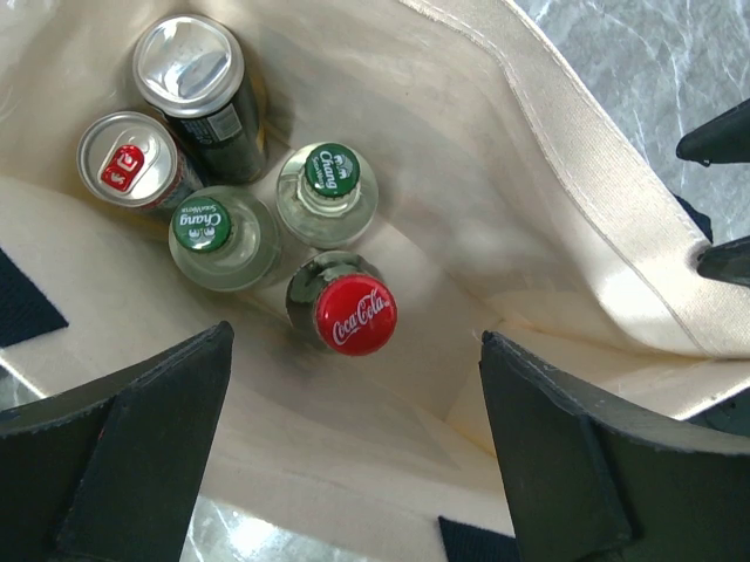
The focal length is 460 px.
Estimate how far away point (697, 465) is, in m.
0.049
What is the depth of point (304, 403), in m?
0.244
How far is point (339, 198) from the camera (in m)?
0.234
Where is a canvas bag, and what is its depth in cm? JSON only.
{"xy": [527, 227], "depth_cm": 25.1}
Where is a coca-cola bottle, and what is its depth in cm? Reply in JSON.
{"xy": [340, 301], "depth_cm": 14.8}
